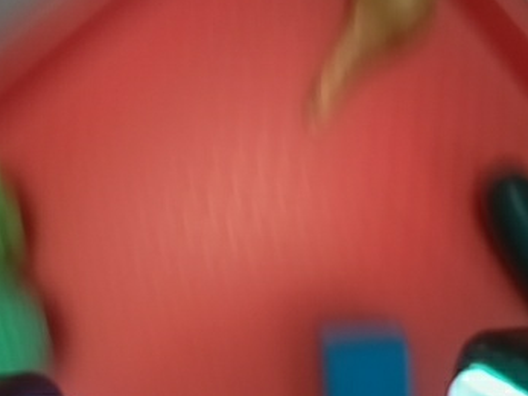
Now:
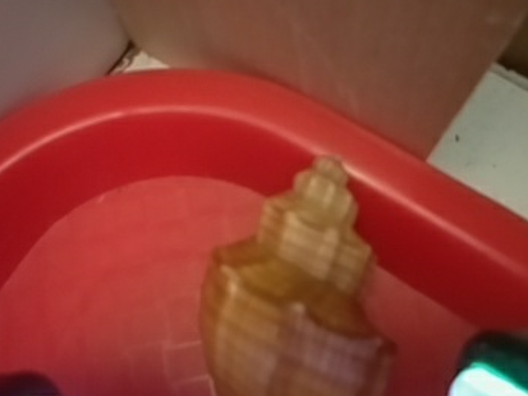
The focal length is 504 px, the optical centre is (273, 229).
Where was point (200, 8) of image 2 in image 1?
out of view
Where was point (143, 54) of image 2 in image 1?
out of view
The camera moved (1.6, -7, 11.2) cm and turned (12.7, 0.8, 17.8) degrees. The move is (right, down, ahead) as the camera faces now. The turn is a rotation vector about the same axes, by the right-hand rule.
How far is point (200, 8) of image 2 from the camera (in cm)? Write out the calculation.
Match in image 1: out of view, so can't triangulate
Depth by eye ≈ 9.1 cm
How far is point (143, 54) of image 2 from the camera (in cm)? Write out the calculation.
Match in image 1: out of view, so can't triangulate
Depth by eye ≈ 12.4 cm
